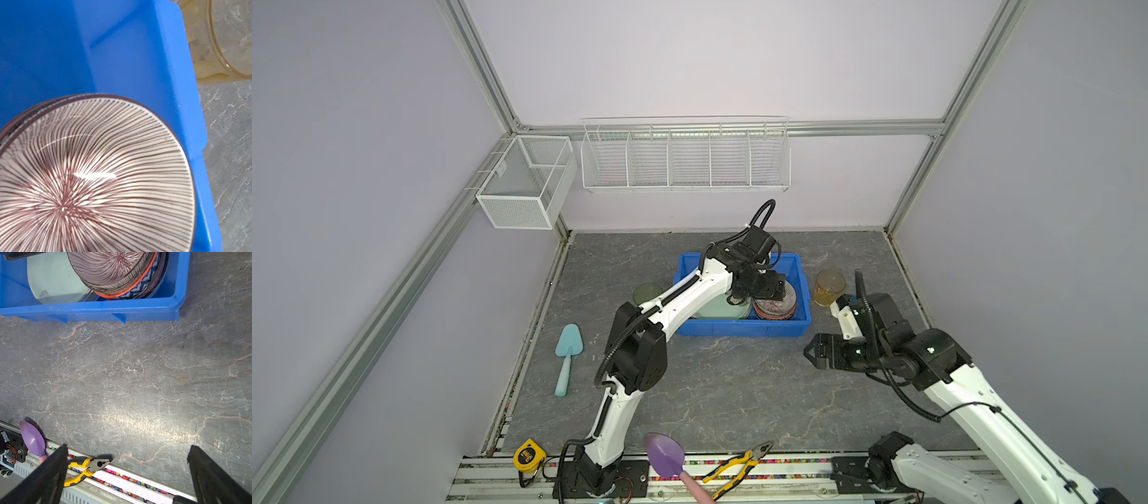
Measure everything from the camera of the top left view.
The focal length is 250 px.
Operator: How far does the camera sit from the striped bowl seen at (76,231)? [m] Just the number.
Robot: 0.147
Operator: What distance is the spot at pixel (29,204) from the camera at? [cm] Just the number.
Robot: 12.9
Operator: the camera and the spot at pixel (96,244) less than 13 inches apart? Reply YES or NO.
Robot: YES
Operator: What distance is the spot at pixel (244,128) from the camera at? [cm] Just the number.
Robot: 36.3
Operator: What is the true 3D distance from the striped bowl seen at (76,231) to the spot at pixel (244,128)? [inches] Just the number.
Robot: 11.2
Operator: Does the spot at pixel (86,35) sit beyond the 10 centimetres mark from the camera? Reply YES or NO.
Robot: YES
